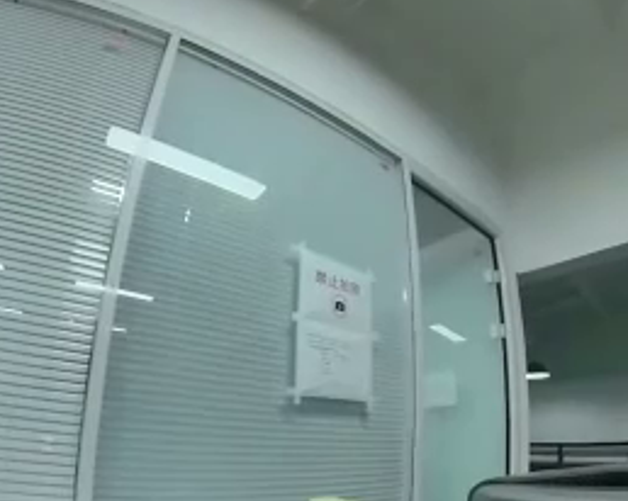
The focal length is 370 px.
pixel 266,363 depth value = 0.97 meters
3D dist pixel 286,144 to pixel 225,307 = 0.68 meters
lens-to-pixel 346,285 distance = 1.25 meters
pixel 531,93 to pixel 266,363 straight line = 2.84 meters
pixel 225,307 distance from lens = 0.95 meters
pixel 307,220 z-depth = 1.27 meters
